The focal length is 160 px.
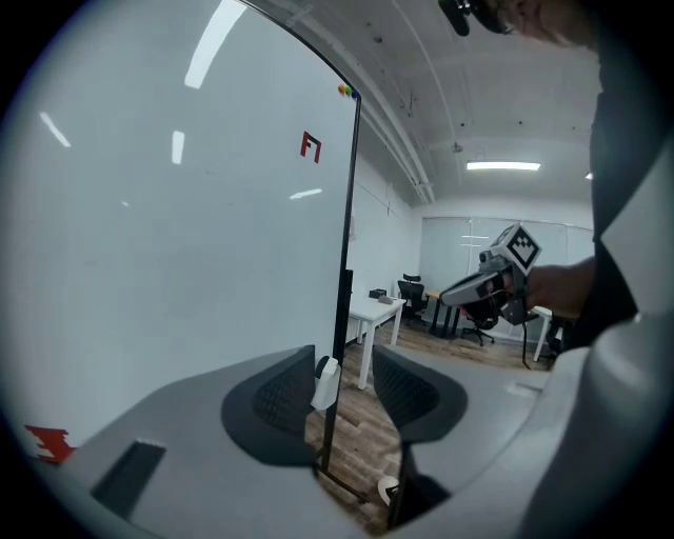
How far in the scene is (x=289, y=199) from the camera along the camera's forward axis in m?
0.257

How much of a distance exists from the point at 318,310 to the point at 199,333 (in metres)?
0.230

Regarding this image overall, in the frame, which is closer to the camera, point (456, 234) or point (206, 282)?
point (206, 282)

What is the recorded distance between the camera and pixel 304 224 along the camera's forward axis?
291mm

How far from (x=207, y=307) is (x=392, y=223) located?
293.7 centimetres

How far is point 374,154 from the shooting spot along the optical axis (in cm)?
216.2

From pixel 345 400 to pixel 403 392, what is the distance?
1.527m

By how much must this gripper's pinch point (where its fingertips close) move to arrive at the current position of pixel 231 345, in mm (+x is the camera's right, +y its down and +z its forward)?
(-170, 64, 91)

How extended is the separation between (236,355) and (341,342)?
0.914 ft

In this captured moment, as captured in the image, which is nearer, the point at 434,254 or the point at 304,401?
the point at 304,401

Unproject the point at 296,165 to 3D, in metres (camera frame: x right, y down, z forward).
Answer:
(-0.076, -0.189, 0.256)

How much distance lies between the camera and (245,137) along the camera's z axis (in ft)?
0.582

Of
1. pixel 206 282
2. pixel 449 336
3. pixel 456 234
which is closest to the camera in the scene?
pixel 206 282

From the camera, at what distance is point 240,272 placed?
209 millimetres

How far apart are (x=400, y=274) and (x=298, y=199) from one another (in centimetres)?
326.1

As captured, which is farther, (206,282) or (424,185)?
(424,185)

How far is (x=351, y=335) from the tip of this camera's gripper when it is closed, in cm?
218.9

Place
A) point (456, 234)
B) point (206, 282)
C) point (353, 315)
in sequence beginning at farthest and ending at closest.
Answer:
1. point (456, 234)
2. point (353, 315)
3. point (206, 282)

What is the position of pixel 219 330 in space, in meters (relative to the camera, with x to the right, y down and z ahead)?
(-0.169, 0.088, 0.188)

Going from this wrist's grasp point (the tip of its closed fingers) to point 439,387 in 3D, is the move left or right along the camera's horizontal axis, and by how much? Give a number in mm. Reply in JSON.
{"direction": "right", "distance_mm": 26}

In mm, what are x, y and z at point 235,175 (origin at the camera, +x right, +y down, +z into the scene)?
(-144, -132, 181)

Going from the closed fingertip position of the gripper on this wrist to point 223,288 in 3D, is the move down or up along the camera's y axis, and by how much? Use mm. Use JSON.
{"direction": "up", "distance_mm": 25}

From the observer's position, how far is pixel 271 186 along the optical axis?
22.7 centimetres

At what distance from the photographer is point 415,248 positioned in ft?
11.447

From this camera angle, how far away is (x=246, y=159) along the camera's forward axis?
0.188 meters

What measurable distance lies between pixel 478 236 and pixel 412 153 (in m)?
2.209

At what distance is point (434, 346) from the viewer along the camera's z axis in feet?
6.883
